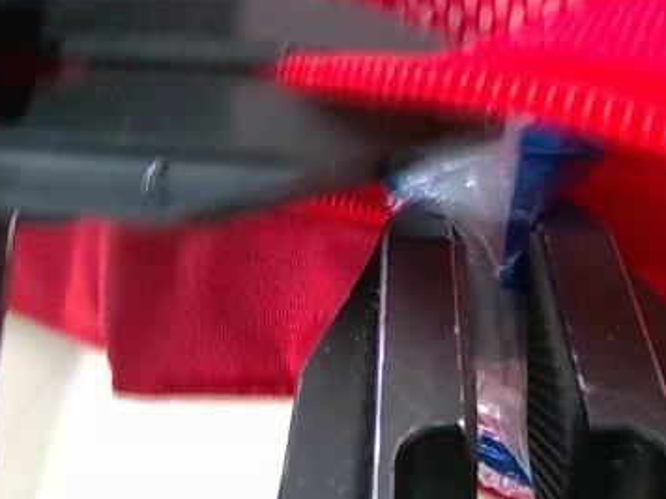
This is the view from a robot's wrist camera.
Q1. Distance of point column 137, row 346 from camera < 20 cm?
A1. yes

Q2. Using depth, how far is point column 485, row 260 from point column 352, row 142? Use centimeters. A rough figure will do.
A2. 2 cm

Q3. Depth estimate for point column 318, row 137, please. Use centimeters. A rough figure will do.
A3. 7 cm

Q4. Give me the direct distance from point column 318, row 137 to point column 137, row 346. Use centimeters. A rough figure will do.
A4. 10 cm

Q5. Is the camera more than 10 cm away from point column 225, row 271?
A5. yes

